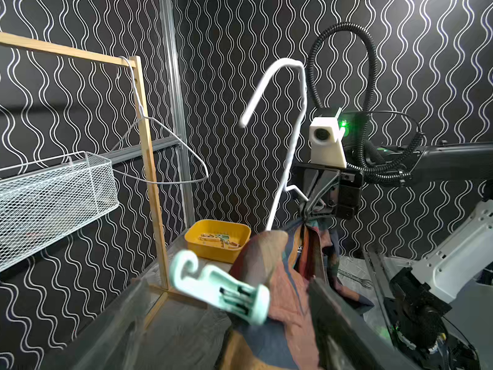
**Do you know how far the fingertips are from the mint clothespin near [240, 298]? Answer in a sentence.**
From the end effector fingertips to the mint clothespin near [240, 298] it is 1.1 cm.

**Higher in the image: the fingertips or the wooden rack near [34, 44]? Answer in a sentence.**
In the image, the wooden rack near [34, 44] appears higher than the fingertips.

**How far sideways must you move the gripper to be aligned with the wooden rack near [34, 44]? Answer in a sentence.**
The side offset from the fingertips to the wooden rack near [34, 44] works out to 25.2 cm to the left.

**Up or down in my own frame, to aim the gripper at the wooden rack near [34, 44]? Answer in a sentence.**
For pointing at the wooden rack near [34, 44], the required vertical shift in gripper coordinates is up.

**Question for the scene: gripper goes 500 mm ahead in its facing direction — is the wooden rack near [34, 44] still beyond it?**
No.

